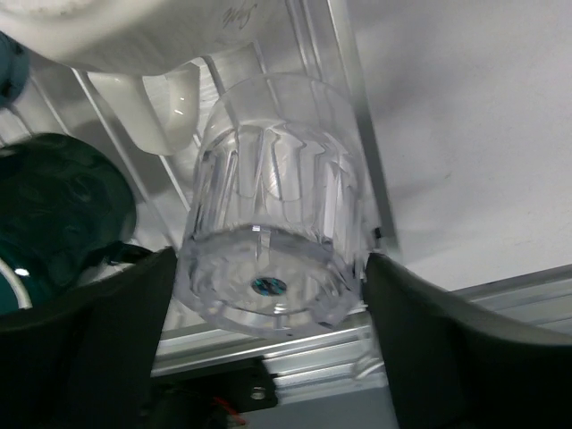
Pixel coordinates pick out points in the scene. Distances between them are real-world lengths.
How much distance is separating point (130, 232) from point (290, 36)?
0.156 m

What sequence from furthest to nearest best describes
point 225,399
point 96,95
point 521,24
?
point 225,399, point 96,95, point 521,24

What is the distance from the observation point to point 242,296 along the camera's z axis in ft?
0.463

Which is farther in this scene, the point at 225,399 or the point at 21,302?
the point at 225,399

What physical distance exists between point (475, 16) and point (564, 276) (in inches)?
8.85

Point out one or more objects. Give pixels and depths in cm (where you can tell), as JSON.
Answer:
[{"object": "clear glass tumbler", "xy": [277, 206]}, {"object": "teal mug", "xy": [54, 214], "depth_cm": 15.8}, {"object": "white mug", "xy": [133, 36], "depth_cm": 7.4}]

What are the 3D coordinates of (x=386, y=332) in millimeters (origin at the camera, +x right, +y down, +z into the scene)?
(36, 40, 122)

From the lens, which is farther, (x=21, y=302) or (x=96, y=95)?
(x=96, y=95)

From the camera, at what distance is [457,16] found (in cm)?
20.3

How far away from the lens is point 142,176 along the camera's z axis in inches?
10.27

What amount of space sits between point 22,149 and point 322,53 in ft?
0.573

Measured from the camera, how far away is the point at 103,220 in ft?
0.609

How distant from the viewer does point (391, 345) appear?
116 millimetres

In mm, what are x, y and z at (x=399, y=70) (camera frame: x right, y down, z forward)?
(72, -92, 218)

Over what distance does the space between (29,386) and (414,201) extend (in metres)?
0.249

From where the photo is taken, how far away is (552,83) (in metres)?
0.218

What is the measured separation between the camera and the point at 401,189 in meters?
0.258

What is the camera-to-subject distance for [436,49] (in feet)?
0.695
